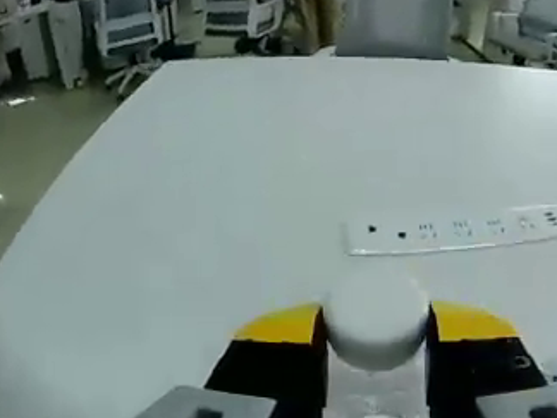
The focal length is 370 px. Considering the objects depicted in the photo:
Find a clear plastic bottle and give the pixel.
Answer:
(375, 399)

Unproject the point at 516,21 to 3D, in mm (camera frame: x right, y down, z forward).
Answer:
(1887, -1507, 2189)

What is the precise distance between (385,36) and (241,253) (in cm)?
131.7

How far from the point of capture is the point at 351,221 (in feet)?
1.32

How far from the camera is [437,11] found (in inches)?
47.60

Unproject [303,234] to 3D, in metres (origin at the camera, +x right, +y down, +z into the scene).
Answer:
(0.026, 0.028, 0.395)

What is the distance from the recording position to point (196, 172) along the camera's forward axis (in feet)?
1.64

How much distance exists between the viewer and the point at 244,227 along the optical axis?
411mm

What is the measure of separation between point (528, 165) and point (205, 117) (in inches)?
21.15

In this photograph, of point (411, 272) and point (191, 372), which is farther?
point (411, 272)

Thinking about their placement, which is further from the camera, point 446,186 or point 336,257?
point 446,186

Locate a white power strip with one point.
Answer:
(459, 231)

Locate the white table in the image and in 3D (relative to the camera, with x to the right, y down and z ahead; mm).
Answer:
(296, 167), at (24, -55, 488)

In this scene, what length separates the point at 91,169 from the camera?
1.725 ft

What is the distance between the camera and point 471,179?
432mm

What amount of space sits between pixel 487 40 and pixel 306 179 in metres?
3.08

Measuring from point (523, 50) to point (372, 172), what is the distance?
263.4cm

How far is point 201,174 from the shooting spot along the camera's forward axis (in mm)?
496

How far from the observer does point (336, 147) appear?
0.52m

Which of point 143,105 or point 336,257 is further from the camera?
point 143,105
